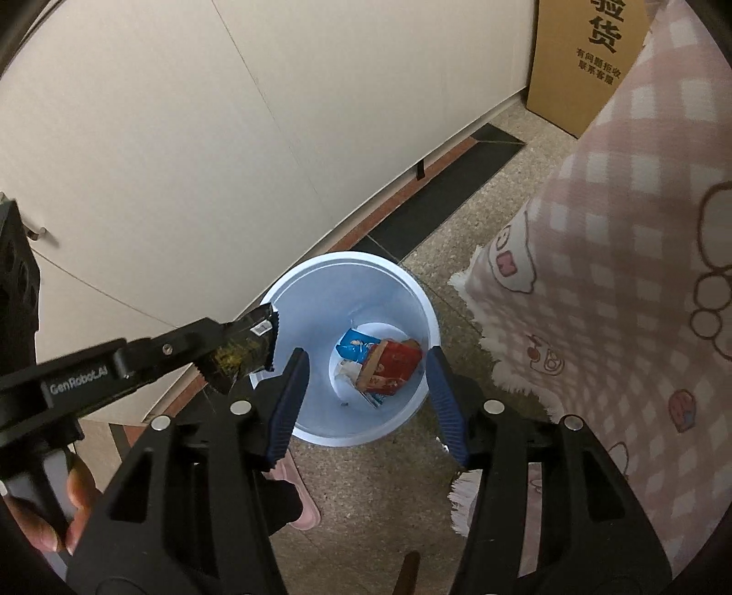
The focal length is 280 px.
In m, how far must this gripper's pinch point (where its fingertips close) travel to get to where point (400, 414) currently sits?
0.19

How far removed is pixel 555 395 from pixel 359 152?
511mm

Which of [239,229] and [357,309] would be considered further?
[357,309]

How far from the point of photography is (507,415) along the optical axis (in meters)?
0.07

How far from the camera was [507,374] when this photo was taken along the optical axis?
1.030ft

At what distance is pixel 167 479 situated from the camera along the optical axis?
4.2cm

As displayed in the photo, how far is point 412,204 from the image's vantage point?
69.8 centimetres

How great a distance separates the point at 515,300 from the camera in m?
0.18

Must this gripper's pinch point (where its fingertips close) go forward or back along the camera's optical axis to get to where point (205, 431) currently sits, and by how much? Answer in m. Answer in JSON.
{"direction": "back", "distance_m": 0.064}

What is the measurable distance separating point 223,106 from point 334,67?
177mm

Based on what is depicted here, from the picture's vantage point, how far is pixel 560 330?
0.519 feet

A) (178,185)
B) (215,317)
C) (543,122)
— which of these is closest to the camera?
(178,185)

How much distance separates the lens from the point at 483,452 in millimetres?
61

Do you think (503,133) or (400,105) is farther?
(503,133)

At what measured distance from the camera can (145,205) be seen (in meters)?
0.28

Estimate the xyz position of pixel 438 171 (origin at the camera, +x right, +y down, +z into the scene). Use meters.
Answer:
(0.194, -0.303, 0.722)

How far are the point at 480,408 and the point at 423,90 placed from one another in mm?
601

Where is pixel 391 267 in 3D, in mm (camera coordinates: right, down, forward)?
(28, -18, 350)

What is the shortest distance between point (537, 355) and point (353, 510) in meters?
0.49

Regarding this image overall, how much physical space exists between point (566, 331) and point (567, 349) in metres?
0.04

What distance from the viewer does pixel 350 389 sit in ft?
1.70

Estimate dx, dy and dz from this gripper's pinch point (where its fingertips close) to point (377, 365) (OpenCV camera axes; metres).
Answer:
(0.015, 0.105, 0.335)

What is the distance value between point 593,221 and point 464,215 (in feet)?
2.00

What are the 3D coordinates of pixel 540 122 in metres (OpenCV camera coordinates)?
(0.610, -0.563, 0.743)

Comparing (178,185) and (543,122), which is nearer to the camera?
(178,185)

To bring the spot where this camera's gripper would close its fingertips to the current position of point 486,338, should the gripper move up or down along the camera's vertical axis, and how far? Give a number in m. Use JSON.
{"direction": "down", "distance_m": 0.031}

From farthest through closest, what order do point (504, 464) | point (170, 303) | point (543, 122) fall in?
point (543, 122)
point (170, 303)
point (504, 464)
